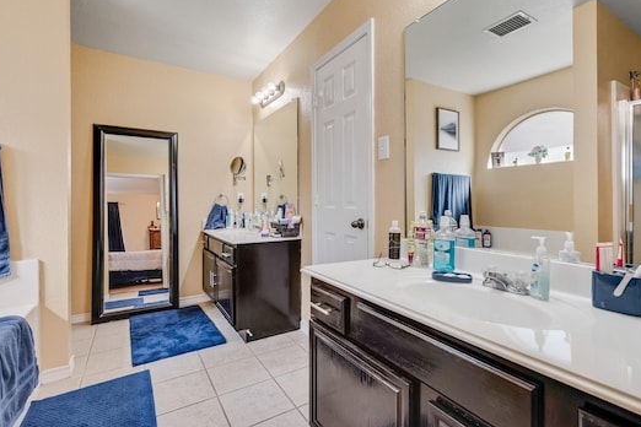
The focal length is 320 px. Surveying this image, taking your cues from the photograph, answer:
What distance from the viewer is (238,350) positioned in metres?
2.52

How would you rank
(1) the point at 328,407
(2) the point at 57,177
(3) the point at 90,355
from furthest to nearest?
1. (3) the point at 90,355
2. (2) the point at 57,177
3. (1) the point at 328,407

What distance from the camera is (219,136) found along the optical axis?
376 centimetres

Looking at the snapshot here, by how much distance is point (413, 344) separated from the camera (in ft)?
3.03

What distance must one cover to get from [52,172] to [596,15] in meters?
2.88

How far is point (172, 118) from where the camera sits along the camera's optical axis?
3.50m

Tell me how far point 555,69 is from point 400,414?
1.27 metres

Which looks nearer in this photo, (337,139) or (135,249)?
(337,139)

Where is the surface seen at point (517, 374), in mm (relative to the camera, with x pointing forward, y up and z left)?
(669, -337, -416)

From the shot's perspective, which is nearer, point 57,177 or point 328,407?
point 328,407

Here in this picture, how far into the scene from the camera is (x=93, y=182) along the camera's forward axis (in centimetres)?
315

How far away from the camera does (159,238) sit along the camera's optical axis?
3492 mm

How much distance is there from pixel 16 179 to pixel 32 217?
0.81 feet

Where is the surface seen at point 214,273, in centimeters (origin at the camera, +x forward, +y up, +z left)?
(317, -57, 102)

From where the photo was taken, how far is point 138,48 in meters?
3.11

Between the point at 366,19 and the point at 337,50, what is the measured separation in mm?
326

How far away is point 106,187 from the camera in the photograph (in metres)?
3.18

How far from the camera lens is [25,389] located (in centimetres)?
163

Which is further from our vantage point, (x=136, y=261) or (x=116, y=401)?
(x=136, y=261)

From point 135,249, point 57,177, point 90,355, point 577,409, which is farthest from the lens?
point 135,249

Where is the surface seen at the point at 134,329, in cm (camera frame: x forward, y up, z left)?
(298, -102, 165)

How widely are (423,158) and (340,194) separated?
79 centimetres

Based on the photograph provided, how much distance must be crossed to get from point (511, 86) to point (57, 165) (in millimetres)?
2626
